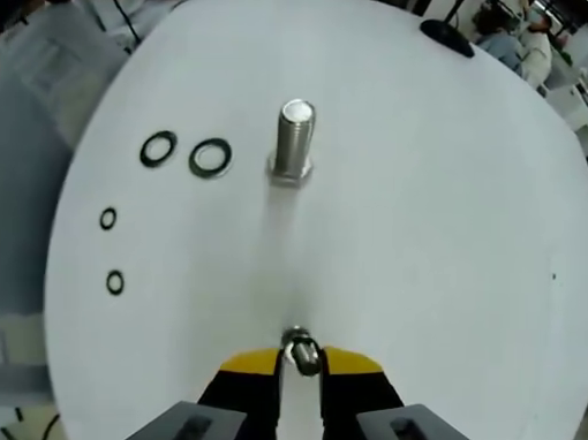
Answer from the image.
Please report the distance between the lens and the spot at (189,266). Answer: I'd estimate 150 mm.
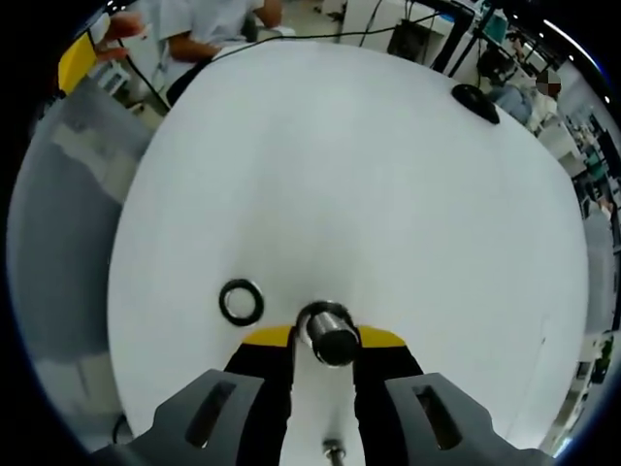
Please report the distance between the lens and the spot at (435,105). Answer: I'd estimate 208 mm.
